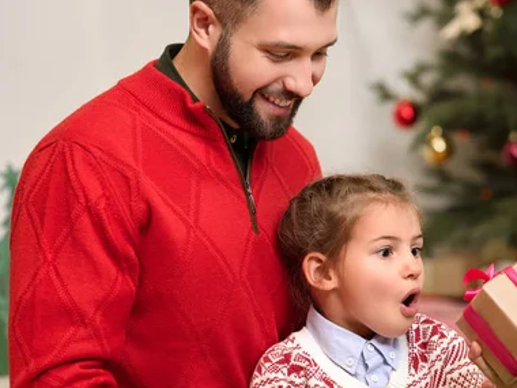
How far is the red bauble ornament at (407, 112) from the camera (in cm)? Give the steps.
Edges: (405, 99), (405, 128)
Real size ≈ 11.2 cm
Size in pixels = 128 − 99 = 29 px
Focal length ≈ 1070 px
Distance = focal length × real size ÷ size in pixels = 1070 × 11.2 ÷ 29 = 413.2 cm
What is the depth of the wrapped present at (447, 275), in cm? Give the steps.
Edges: (424, 264), (480, 264)
Real size ≈ 22.1 cm
Size in pixels = 480 − 424 = 56 px
Distance = focal length × real size ÷ size in pixels = 1070 × 22.1 ÷ 56 = 422.3 cm
